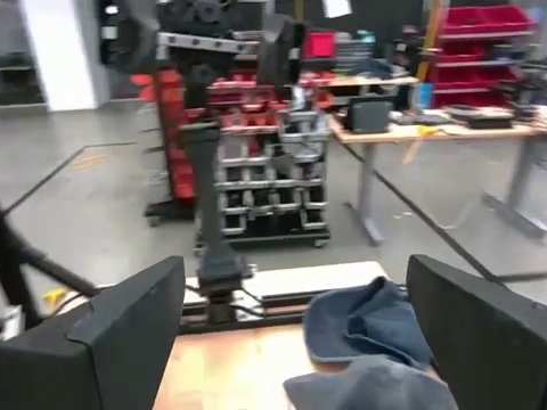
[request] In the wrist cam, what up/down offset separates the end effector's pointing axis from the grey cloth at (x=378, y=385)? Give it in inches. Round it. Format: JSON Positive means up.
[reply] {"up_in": -10}
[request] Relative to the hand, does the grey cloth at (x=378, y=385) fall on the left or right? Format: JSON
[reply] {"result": "right"}
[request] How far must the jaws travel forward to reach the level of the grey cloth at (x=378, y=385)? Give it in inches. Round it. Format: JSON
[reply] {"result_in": 8}
